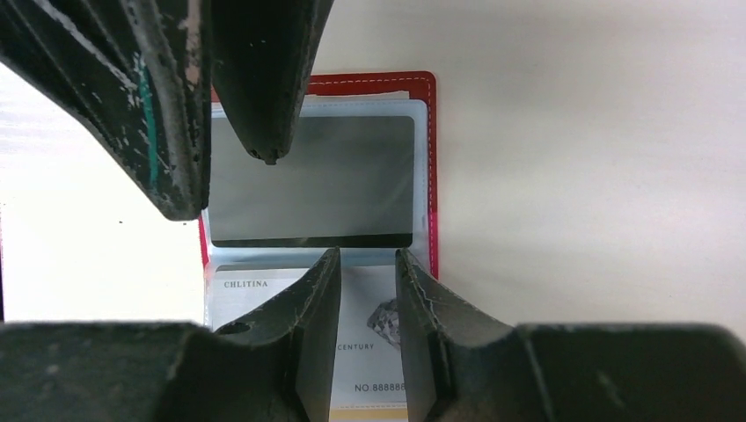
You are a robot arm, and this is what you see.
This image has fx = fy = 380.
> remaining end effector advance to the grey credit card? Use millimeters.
About 20 millimetres.
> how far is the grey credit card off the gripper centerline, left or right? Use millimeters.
Left 16 millimetres.
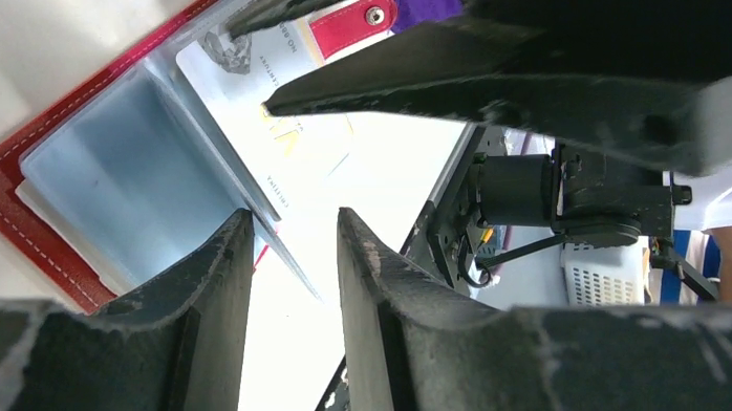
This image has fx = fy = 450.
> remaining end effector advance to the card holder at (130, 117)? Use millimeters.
About 26 millimetres.
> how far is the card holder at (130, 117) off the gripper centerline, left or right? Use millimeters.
Left 54 millimetres.
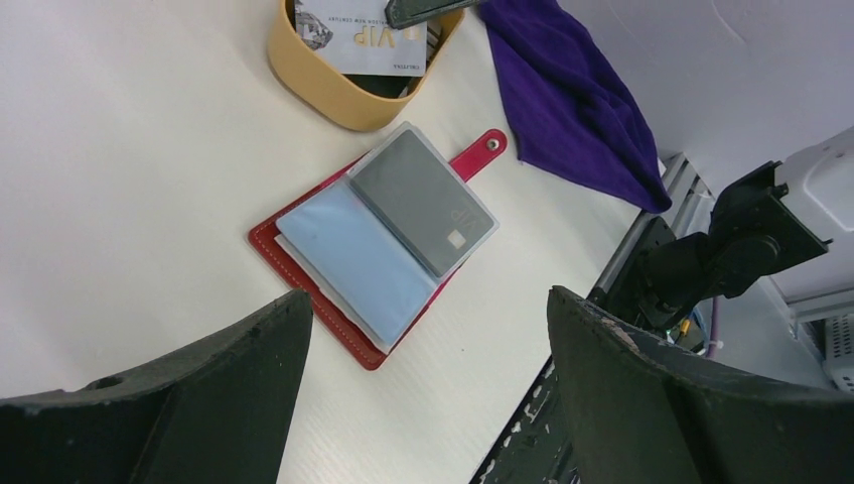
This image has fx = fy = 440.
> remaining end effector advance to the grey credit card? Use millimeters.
About 131 millimetres.
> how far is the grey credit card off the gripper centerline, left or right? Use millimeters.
Left 15 millimetres.
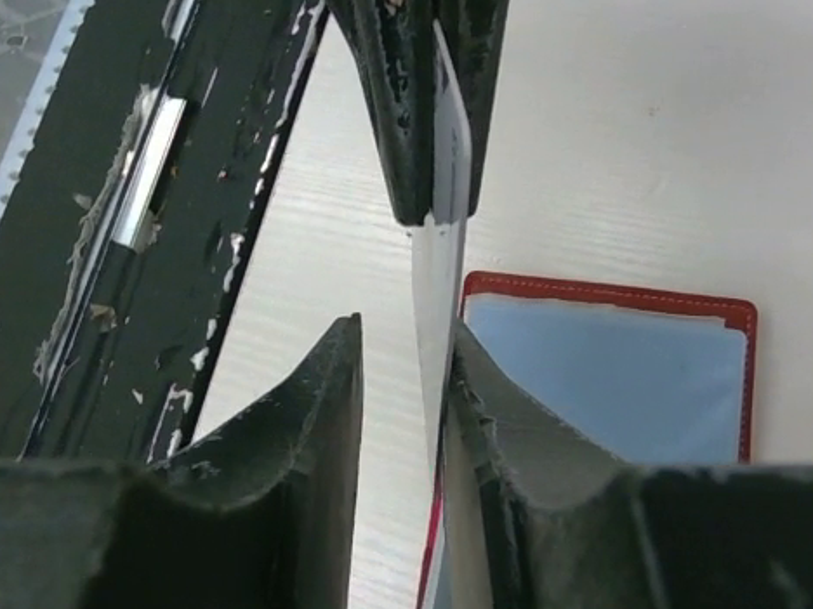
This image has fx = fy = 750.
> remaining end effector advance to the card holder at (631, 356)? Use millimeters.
About 52 millimetres.
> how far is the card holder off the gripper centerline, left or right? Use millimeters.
Right 80 millimetres.
